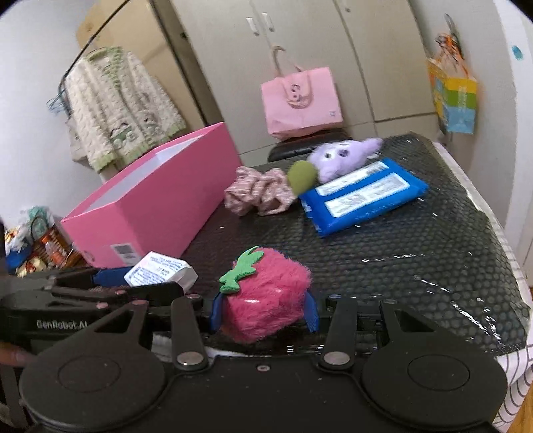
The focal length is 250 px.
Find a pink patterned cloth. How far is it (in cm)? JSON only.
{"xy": [267, 191], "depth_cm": 29.7}
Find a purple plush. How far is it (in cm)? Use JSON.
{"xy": [333, 160], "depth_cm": 30.3}
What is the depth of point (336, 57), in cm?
84.3
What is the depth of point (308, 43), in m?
0.831
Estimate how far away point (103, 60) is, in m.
0.820
